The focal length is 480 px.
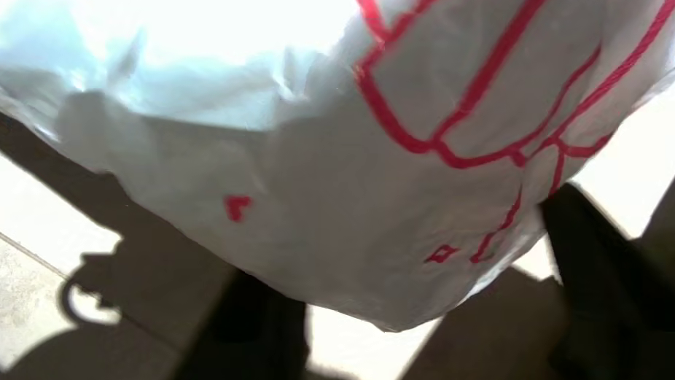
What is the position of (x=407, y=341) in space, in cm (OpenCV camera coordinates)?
(5.7, 12.2, 37.0)

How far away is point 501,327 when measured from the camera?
1.290 feet

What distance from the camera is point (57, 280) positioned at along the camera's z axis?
0.310 m

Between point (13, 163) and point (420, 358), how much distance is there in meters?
0.310

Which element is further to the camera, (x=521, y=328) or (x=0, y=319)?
(x=521, y=328)

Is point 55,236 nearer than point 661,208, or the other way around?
point 55,236

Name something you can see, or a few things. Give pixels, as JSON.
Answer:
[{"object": "new bag", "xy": [327, 188]}]

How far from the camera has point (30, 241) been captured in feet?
1.008

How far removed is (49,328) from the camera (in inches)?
12.06

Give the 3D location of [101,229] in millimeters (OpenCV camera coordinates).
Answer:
(-150, 26, 318)

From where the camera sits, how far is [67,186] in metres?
0.315

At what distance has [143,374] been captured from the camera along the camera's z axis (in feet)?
1.039

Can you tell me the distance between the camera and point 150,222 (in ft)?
1.066

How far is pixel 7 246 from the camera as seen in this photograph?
0.996ft

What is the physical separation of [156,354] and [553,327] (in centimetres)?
32.7

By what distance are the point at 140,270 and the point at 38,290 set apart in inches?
2.28

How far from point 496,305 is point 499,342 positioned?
1.28 inches
